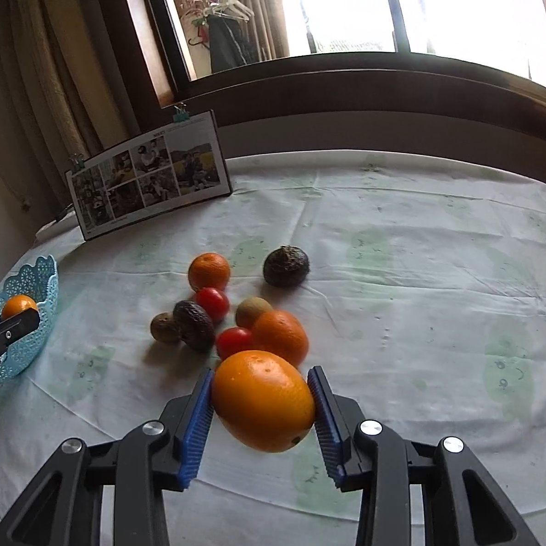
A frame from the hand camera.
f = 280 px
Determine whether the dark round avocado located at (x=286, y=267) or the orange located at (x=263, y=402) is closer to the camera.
the orange

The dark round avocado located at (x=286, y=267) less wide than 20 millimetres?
no

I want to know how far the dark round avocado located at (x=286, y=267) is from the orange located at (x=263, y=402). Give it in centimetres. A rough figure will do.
15 centimetres

